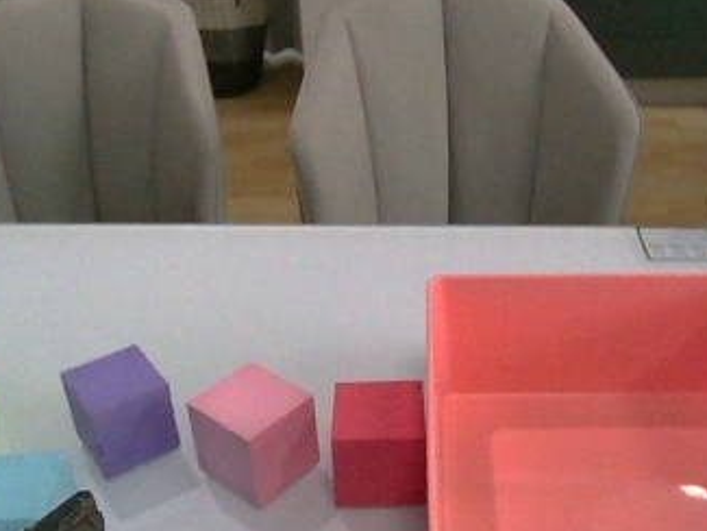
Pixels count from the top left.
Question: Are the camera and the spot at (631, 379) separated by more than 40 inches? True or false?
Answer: False.

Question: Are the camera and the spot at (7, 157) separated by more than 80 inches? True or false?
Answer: False.

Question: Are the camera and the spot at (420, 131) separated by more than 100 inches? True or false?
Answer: False.

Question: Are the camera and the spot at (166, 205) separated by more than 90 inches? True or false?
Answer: False.

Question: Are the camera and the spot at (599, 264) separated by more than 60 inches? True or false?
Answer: False.

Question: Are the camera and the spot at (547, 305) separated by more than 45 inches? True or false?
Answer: False.

